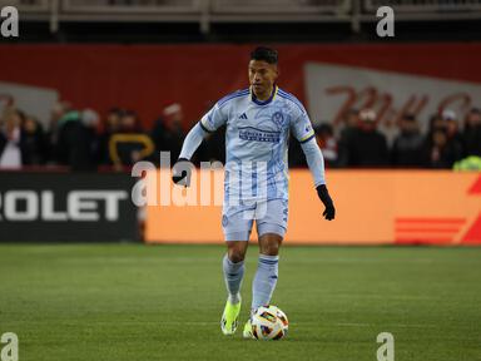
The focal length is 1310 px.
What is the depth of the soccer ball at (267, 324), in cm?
1074.6
